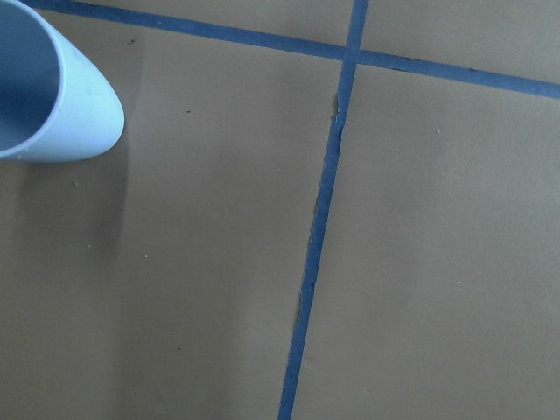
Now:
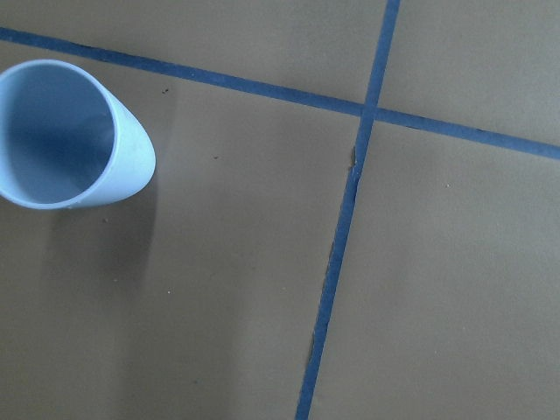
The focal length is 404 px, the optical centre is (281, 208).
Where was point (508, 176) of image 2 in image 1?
[504, 118]
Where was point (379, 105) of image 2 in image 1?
[361, 47]
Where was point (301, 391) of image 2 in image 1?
[289, 354]
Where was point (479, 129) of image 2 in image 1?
[470, 69]
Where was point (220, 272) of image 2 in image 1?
[199, 233]
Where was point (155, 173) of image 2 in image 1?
[125, 131]
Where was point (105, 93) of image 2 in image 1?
[48, 28]
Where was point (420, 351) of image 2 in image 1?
[413, 308]
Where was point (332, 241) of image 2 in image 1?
[317, 195]
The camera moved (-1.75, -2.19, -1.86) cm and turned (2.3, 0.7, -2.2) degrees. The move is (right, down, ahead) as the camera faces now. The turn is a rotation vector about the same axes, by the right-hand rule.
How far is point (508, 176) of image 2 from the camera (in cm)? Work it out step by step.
Match in image 1: (504, 118)
Lens distortion: small
With the camera's turn undone = (504, 118) rotated by (-2.3, -0.7, 2.2) degrees = (499, 144)
Shift in y = 144 − 176 = -32 px
Pixels from centre = 144 − 208 = -64 px
Depth = (focal length × move down − pixels from centre × move ahead) ÷ shift = (404 × (-2.19) − (-64) × (-1.86)) ÷ (-32) = (-884.76 − 119.04) ÷ (-32) = -1003.8 ÷ (-32) = 31.4 cm
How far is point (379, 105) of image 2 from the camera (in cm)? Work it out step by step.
Match in image 1: (361, 47)
Lens distortion: small
With the camera's turn undone = (361, 47) rotated by (-2.3, -0.7, 2.2) degrees = (360, 69)
Shift in y = 69 − 105 = -36 px
Pixels from centre = 69 − 208 = -139 px
Depth = (focal length × move down − pixels from centre × move ahead) ÷ shift = (404 × (-2.19) − (-139) × (-1.86)) ÷ (-36) = (-884.76 − 258.54) ÷ (-36) = -1143.3 ÷ (-36) = 31.8 cm
